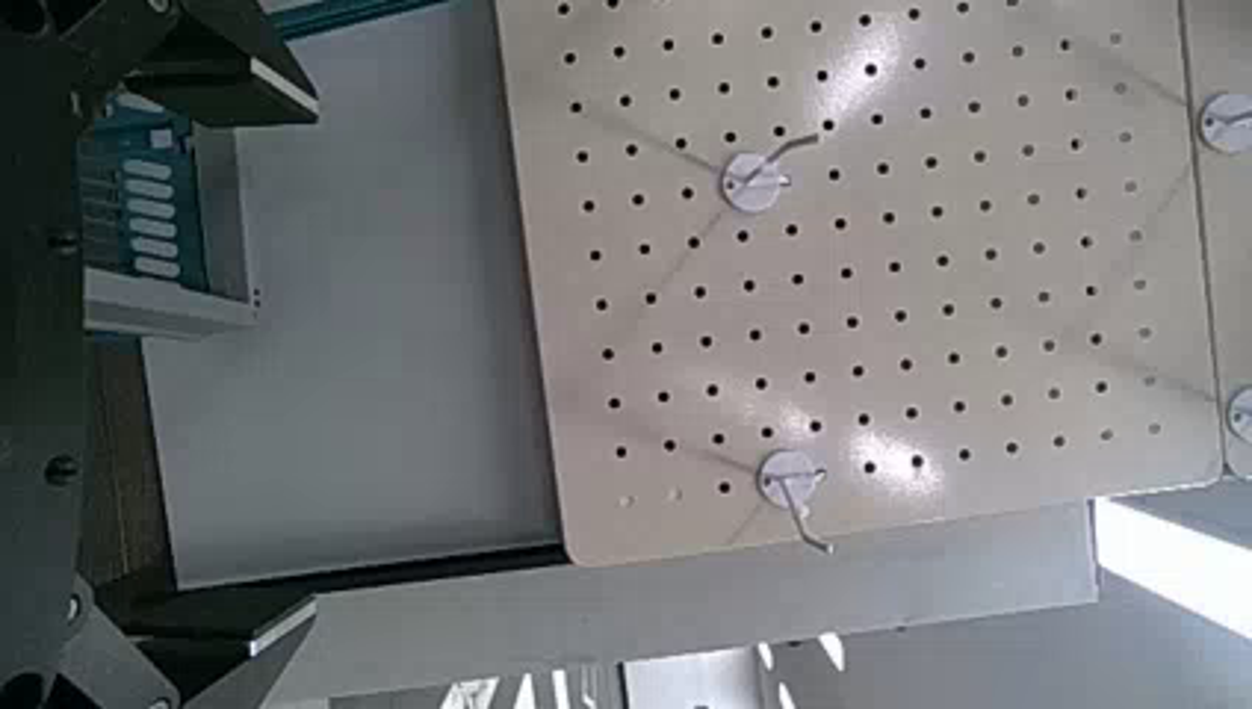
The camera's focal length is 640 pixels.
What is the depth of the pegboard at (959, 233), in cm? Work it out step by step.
Physical size ≈ 39.3 cm
Edge pixels: (533, 285), (1193, 206)
Size in pixels = sqrt((1193 - 533)^2 + (285 - 206)^2) = 665 px
Distance from the camera = focal length * physical size / size in pixels = 640 * 39.3 / 665 = 37.8 cm
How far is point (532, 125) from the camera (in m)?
0.374
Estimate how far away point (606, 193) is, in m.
0.374
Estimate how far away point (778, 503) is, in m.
0.379
